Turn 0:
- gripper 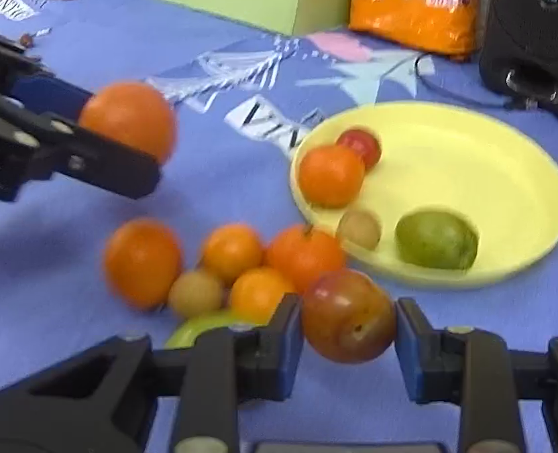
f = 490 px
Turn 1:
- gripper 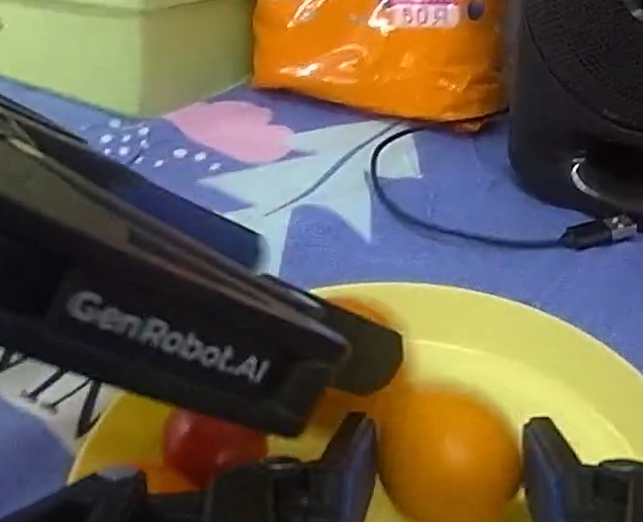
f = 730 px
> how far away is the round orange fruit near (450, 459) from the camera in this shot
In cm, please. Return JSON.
{"value_cm": 12.3}
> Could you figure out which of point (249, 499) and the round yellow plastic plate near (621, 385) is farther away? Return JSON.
{"value": "round yellow plastic plate near (621, 385)"}
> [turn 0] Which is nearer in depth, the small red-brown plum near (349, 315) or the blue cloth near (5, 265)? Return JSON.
{"value": "small red-brown plum"}
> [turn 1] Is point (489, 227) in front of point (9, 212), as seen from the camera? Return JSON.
{"value": false}
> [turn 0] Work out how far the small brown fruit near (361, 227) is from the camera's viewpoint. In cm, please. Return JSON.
{"value_cm": 26.8}
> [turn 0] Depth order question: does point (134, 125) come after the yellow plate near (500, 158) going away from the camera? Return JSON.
{"value": false}
